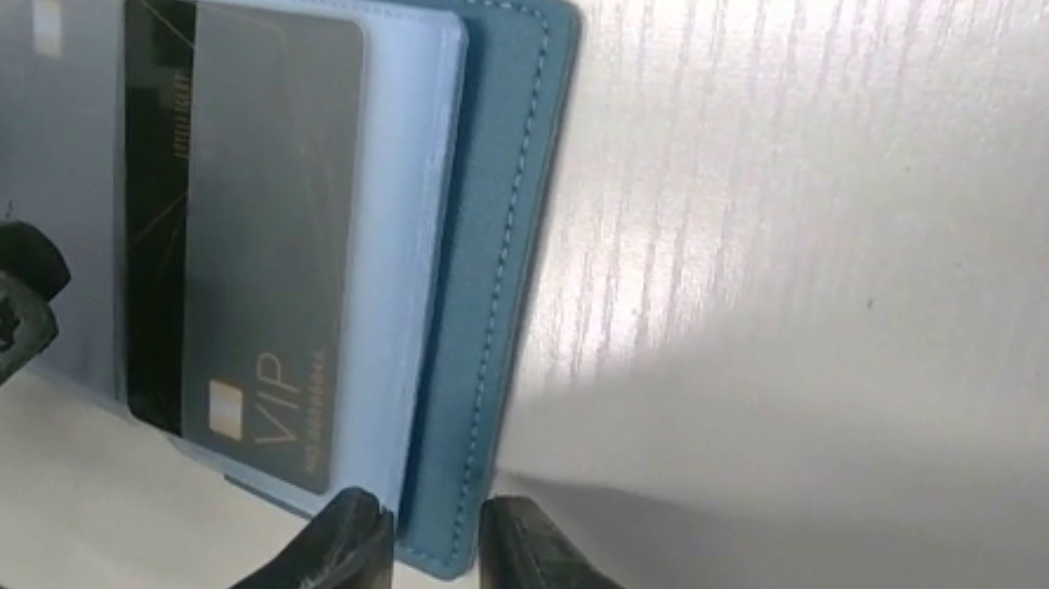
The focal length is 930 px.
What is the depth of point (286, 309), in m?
0.168
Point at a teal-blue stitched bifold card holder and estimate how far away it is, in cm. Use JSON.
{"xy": [279, 156], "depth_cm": 15.9}
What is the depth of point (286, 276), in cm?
16.5
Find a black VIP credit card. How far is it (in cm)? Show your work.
Position in the image: (236, 269)
Endpoints: (211, 449), (247, 8)
Size in the image = sqrt((247 - 211)^2 + (449 - 8)^2) = 442 px
Actual size: about 8.4 cm
Depth = focal length * actual size / size in the image = 930 * 8.4 / 442 = 17.7 cm
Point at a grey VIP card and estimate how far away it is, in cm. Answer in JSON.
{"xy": [43, 29], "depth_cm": 18.1}
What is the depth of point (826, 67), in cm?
12.0
